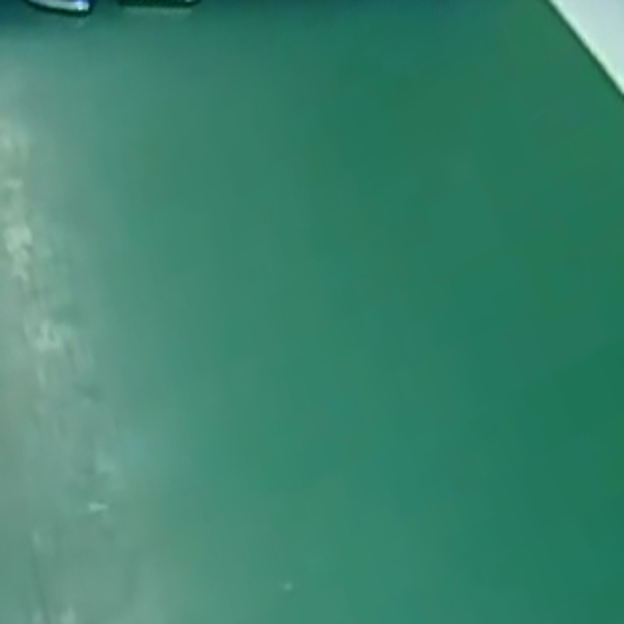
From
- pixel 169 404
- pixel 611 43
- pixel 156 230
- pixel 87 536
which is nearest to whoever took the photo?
pixel 87 536

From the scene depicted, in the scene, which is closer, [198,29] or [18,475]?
[18,475]

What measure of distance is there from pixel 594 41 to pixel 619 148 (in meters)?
0.068

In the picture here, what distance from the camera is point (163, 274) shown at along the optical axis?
0.411 meters

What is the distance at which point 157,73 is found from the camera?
476mm

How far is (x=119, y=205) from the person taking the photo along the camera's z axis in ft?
1.391

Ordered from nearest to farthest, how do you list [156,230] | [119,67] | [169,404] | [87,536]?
[87,536] < [169,404] < [156,230] < [119,67]

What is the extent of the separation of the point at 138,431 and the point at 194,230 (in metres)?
0.094

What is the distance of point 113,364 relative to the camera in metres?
0.377

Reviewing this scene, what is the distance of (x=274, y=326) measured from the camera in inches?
16.45

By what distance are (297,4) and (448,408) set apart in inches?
7.21

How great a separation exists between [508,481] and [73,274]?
0.551ft

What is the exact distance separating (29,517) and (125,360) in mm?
63

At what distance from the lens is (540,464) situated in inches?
17.91

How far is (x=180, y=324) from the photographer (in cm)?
39.8

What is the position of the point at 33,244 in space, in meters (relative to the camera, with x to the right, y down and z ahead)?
(-0.090, -0.022, 0.405)

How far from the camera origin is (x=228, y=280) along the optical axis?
417 mm

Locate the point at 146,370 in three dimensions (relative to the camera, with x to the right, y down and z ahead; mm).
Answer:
(-50, 17, 378)

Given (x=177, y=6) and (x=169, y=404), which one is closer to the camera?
(x=169, y=404)

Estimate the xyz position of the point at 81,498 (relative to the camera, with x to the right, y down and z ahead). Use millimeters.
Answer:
(-61, 50, 335)

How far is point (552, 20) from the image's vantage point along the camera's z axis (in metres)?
0.538

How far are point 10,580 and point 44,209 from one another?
0.463 feet
